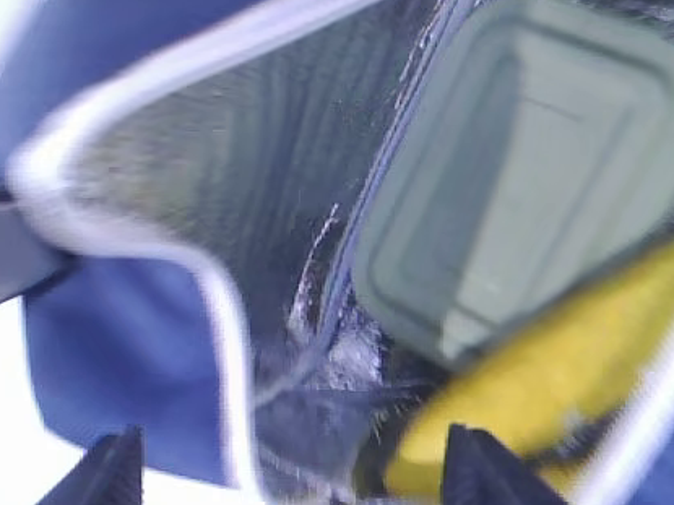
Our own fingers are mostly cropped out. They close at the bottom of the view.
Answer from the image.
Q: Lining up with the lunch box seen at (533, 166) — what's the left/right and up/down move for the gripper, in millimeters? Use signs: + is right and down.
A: (96, -1)
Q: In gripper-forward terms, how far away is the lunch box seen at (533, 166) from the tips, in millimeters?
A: 193
